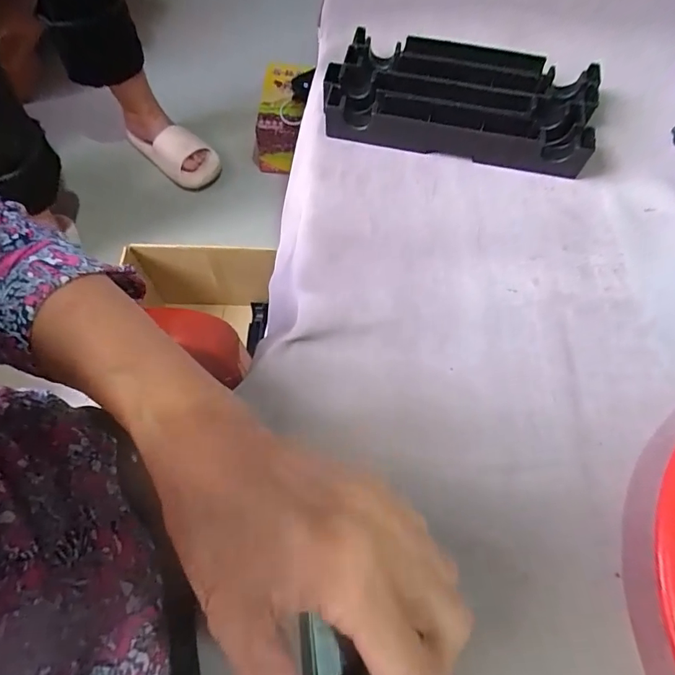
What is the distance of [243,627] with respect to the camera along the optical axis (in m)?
0.161

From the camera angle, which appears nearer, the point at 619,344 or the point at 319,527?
the point at 319,527

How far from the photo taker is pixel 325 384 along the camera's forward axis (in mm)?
281

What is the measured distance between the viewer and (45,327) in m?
0.227

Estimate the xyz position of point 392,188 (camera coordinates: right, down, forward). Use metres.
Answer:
(0.041, -0.111, 0.349)

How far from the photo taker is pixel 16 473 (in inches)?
9.94

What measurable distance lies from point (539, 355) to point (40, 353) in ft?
0.926

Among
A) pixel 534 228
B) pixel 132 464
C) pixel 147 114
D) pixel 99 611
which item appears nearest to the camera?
pixel 99 611

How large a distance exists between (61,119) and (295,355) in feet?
3.628

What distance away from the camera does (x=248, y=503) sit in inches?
6.42

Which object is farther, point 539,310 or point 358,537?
point 539,310

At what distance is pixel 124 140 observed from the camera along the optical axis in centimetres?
103.6

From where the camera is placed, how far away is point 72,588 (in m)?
0.224

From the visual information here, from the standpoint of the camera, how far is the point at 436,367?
28.9 centimetres

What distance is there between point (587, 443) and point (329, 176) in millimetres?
248

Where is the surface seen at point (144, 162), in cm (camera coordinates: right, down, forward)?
(-42.6, -38.6, 102.9)

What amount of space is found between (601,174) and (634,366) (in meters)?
0.158

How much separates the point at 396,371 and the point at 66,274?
0.189 meters

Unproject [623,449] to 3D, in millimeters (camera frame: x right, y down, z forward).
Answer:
(166, 65, 271)

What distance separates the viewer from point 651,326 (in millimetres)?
307

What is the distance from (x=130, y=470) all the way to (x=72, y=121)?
106.9 cm

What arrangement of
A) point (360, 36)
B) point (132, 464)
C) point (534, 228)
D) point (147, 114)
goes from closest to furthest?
point (132, 464) → point (534, 228) → point (360, 36) → point (147, 114)
